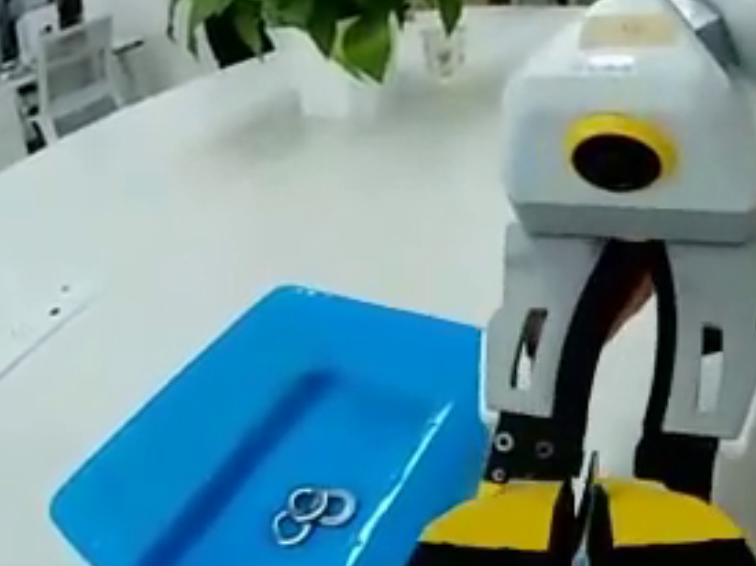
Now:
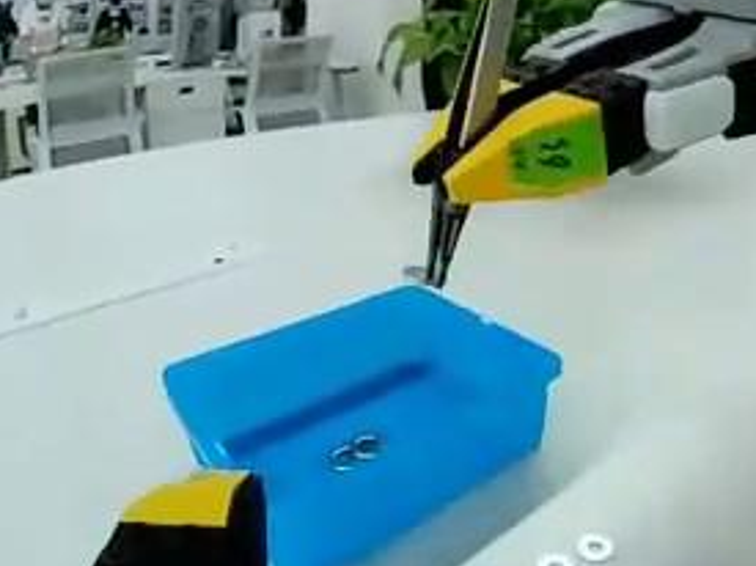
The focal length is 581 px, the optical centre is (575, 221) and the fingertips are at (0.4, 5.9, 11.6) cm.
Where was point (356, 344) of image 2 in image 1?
[244, 379]
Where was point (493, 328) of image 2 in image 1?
[388, 312]
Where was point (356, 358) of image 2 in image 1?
[248, 396]
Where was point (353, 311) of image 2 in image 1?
[229, 340]
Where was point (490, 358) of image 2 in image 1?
[398, 351]
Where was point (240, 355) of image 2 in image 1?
[127, 443]
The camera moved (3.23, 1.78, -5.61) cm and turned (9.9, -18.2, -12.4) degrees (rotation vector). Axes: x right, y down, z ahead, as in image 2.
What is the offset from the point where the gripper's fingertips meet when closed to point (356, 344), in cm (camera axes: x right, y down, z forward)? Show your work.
Match in image 1: (244, 379)
Lens distortion: large, but it mostly cancels out here
With the camera's turn undone = (244, 379) rotated by (-9.9, 18.2, 12.4) degrees = (413, 413)
Disparity in y = 413 - 344 = 69 px
Pixels from centre = 413 - 221 = 192 px
Depth = (focal length * move down - pixels from centre * move ahead) / disparity = (581 * 1.78 - 192 * (-5.61)) / 69 = (1034.18 - (-1077.12)) / 69 = 2111.3 / 69 = 30.6 cm
Right of the camera: about -12.4 cm
Down from the camera: about 6.9 cm
From the fingertips = (right, down, depth) - fingertips = (-12.4, 6.9, 30.6) - (0.4, 5.9, 11.6) = (-12.8, 1.0, 19.0) cm
Between the fingers? no
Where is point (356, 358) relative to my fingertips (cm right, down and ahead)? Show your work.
Match in image 1: (248, 396)
Lens distortion: large, but it mostly cancels out here
With the camera's turn undone = (248, 396) rotated by (-9.9, 18.2, 12.4) degrees = (412, 430)
Disparity in y = 430 - 358 = 72 px
Pixels from centre = 430 - 221 = 209 px
Depth = (focal length * move down - pixels from centre * move ahead) / disparity = (581 * 1.78 - 209 * (-5.61)) / 72 = (1034.18 - (-1172.49)) / 72 = 2206.67 / 72 = 30.6 cm
Right of the camera: about -12.4 cm
Down from the camera: about 7.8 cm
From the fingertips = (right, down, depth) - fingertips = (-12.4, 7.8, 30.6) - (0.4, 5.9, 11.6) = (-12.8, 1.9, 19.0) cm
Between the fingers? no
